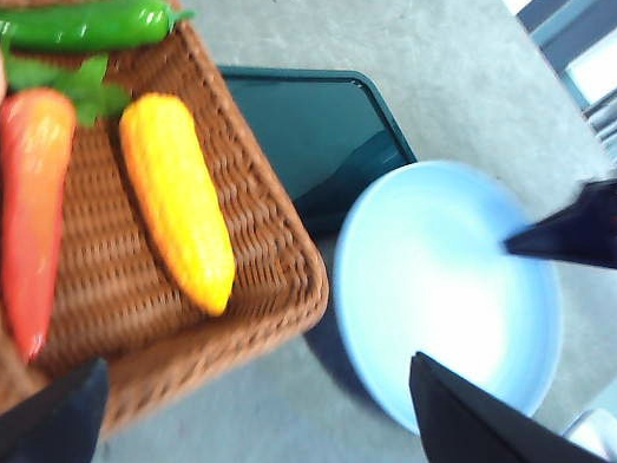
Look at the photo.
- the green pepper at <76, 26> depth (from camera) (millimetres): 344
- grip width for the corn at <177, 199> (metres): 0.05
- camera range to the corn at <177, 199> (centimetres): 31
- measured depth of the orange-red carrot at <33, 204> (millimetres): 278
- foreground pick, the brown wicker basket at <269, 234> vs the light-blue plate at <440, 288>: brown wicker basket
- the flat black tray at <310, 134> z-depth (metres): 0.49
